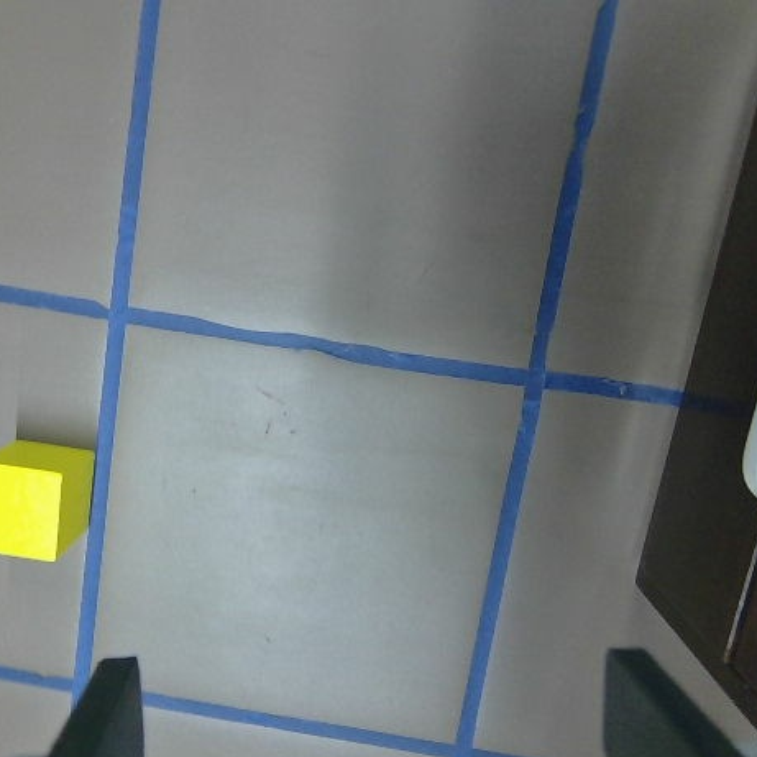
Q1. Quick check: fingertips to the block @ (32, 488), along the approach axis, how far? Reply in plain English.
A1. The fingertips would draw level with the block @ (32, 488) after a forward move of 0.246 meters.

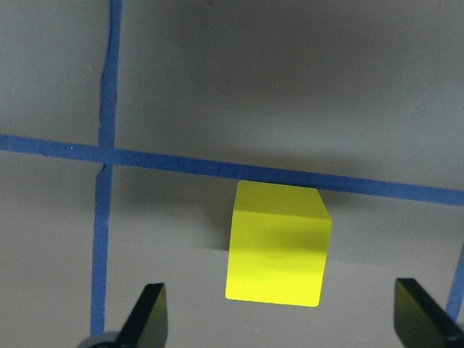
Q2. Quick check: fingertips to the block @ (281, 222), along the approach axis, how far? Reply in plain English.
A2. The fingertips would draw level with the block @ (281, 222) after a forward move of 0.028 meters.

